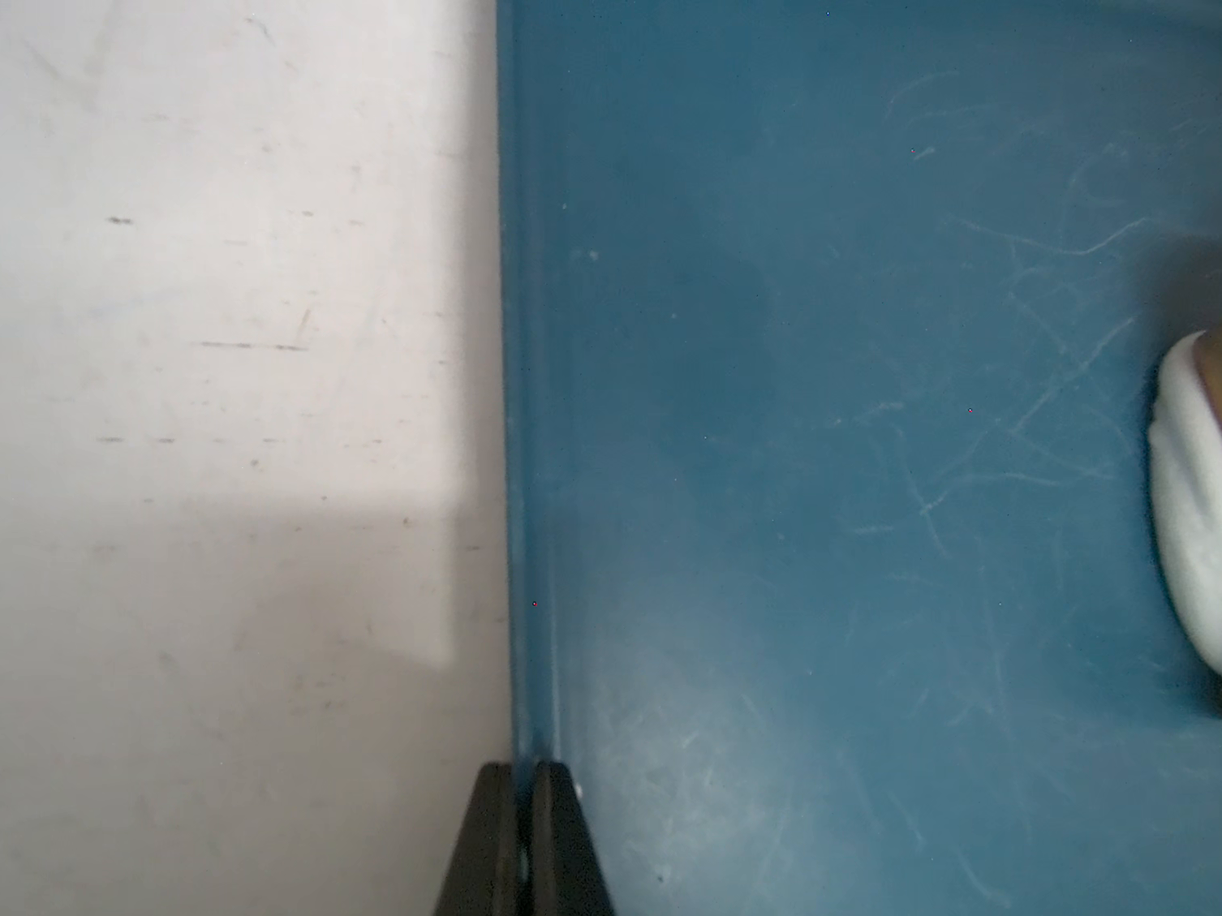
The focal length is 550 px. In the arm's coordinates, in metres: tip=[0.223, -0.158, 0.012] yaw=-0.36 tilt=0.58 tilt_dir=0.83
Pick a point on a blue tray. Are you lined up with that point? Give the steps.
Blue tray: at (876, 234)
Spot straight below the gripper: (534, 784)
Offset right in the image ~ 0.070 m
Offset up in the image ~ 0.097 m
Image right, in the arm's axes = (cos(yaw), sin(yaw)) = (cos(-0.36), sin(-0.36)) = (0.936, -0.352)
Image up, in the arm's axes = (-sin(yaw), cos(yaw)) = (0.352, 0.936)
Move = offset right * image right + offset up * image up = 0.070 * (0.936, -0.352) + 0.097 * (0.352, 0.936) = (0.100, 0.066) m
Target = tip + move = (0.223, -0.158) + (0.100, 0.066) = (0.323, -0.092) m
Distance to move = sqrt(0.100**2 + 0.066**2) = 0.120 m
Lined up (within 0.02 m)? 0.120 >= 0.02, so no
